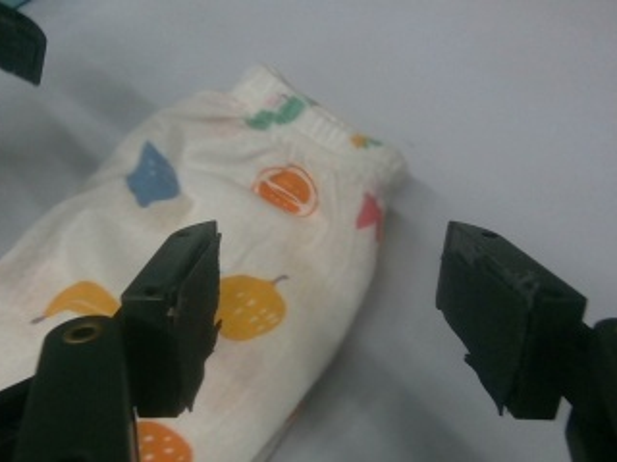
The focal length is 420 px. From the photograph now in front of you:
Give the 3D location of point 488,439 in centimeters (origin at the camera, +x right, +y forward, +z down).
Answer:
(5.7, 13.4, 6.6)

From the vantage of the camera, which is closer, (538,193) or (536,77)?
(538,193)

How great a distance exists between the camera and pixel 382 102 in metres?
0.210

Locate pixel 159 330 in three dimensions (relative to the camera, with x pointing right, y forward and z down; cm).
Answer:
(-2.4, 6.7, 1.6)

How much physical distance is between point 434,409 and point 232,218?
0.336ft

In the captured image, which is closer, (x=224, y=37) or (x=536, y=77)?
(x=536, y=77)

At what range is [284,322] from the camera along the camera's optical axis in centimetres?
15.7

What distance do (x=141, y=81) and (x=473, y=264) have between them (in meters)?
0.219

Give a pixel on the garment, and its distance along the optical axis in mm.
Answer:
(267, 193), 175 mm

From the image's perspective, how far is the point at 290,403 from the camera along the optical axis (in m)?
0.144

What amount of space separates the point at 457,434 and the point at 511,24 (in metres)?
0.208

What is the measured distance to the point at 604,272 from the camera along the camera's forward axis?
15.7 cm

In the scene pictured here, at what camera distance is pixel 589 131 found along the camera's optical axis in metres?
0.188

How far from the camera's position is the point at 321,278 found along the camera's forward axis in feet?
0.541

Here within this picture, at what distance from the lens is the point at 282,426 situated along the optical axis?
141 mm

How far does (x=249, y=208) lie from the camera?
173mm

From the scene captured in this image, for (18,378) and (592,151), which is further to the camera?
(592,151)
